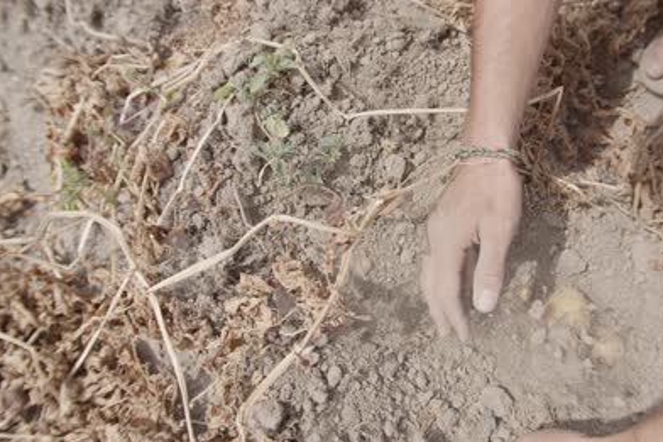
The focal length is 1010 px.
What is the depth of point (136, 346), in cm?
99.0
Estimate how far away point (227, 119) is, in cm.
103.5
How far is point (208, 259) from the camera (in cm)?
98.0
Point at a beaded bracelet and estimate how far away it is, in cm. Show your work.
Location: (493, 154)
Edges: (460, 151), (523, 160)
Apparent span = √((523 − 460)² + (160 − 151)²) = 64 px
True span ≈ 6.3 cm
Depth = focal length × true span / apparent span = 1010 × 6.3 / 64 = 99.4 cm
